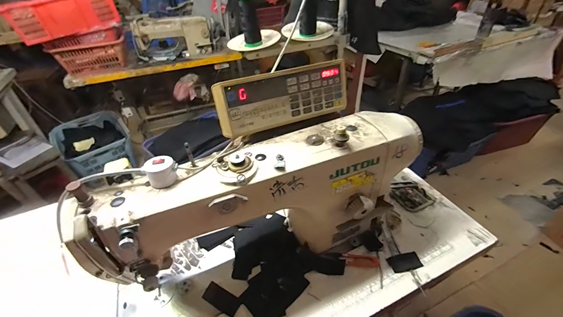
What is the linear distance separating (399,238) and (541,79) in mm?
1884

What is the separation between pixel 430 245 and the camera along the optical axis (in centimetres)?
51.3

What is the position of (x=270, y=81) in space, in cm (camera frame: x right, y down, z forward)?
(-1.7, -11.9, 39.6)

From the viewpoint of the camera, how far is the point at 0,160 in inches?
50.61

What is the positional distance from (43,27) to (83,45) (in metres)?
0.150

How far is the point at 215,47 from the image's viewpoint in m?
1.574

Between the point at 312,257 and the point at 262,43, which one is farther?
the point at 262,43

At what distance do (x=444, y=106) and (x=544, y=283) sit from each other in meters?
0.953

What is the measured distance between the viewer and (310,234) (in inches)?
18.66

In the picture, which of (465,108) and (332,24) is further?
(465,108)

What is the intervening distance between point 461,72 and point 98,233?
1825mm

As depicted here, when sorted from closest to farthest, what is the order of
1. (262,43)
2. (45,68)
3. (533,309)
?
(262,43), (533,309), (45,68)

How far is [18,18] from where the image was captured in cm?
106.4

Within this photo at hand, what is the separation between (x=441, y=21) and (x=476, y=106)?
0.743 meters

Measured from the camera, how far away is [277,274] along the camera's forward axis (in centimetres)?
47.9

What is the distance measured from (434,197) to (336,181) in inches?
13.23

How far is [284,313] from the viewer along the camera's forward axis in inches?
16.89

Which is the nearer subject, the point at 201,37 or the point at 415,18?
the point at 201,37

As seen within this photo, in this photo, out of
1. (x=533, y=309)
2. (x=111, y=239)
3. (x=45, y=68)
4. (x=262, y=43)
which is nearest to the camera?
(x=111, y=239)

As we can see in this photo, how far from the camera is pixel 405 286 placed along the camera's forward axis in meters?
0.456

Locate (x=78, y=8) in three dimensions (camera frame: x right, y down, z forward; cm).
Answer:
(-93.5, -68.9, 118.4)

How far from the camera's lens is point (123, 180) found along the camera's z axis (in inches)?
14.28

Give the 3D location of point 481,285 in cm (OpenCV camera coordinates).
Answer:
(88.5, 56.1, 113.7)
